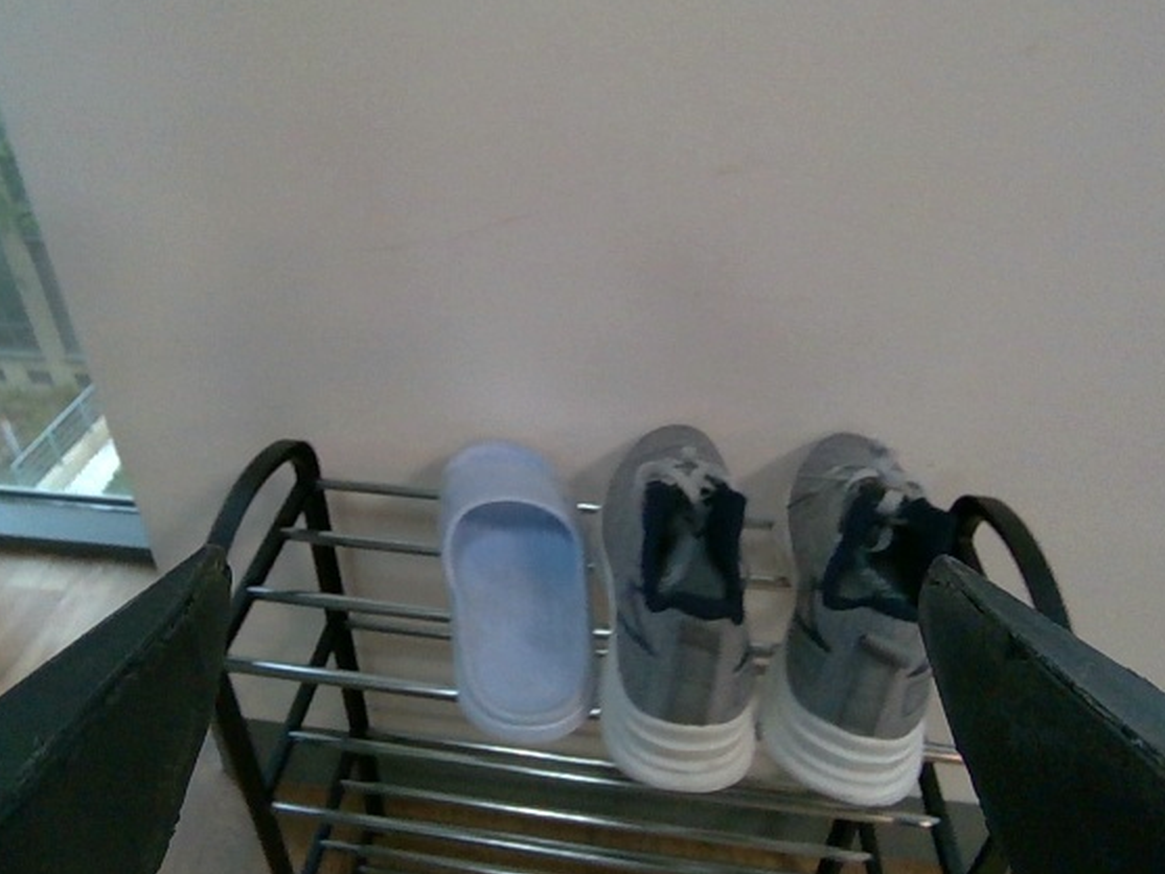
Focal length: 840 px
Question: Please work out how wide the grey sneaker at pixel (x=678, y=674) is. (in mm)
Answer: Just about 73 mm.

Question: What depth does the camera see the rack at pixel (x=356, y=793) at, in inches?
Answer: The rack at pixel (x=356, y=793) sits about 32.7 in away.

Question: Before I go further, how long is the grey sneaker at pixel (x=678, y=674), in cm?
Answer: I'd say 21.6 cm.

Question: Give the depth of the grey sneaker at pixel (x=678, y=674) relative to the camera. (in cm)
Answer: Its depth is about 42.0 cm.

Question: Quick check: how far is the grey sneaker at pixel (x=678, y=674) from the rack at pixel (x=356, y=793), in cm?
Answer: My estimate is 54.1 cm.

